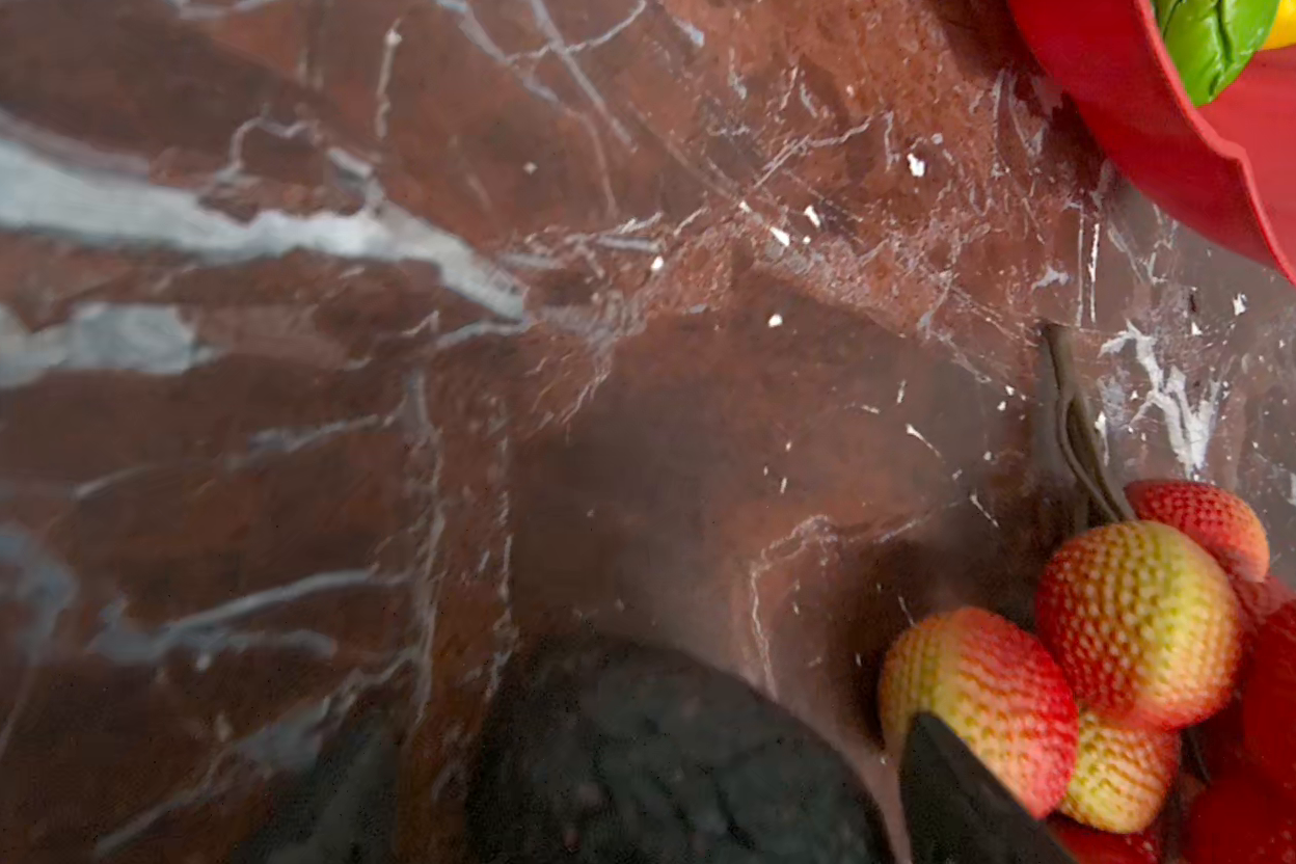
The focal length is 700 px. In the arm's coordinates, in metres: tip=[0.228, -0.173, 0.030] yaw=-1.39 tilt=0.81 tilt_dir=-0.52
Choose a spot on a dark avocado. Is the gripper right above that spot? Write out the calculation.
Dark avocado: at (675, 813)
Spot straight below the gripper: (637, 761)
Gap right in the image: about -0.007 m (as if seen from straight overhead; perspective puts the point's pixel right of the landing spot)
Gap up in the image: about 0.002 m
Image right, in the arm's axes = (cos(yaw), sin(yaw)) = (cos(-1.39), sin(-1.39)) = (0.180, -0.984)
Image up, in the arm's axes = (-sin(yaw), cos(yaw)) = (0.984, 0.180)
Move = gap right * image right + gap up * image up = -0.007 * (0.180, -0.984) + 0.002 * (0.984, 0.180) = (0.001, 0.007) m
Goal = tip + move = (0.228, -0.173) + (0.001, 0.007) = (0.229, -0.166) m
Distance to move = sqrt(0.001^2 + 0.007^2) = 0.007 m
Lined up (within 0.02 m)? 0.007 < 0.02, so yes
